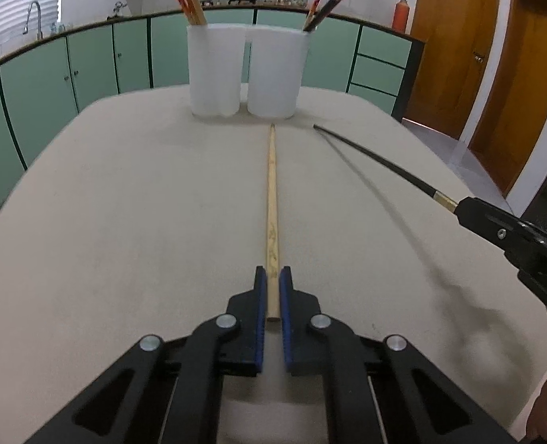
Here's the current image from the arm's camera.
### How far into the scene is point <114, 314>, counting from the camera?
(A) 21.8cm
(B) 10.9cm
B

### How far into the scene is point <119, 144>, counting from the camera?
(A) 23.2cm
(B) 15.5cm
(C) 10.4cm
A

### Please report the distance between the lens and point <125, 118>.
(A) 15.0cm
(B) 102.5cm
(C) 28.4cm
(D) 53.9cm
C

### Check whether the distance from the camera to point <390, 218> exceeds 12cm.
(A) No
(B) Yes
B

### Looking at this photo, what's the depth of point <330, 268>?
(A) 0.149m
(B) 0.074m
A

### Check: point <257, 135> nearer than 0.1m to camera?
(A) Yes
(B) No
B

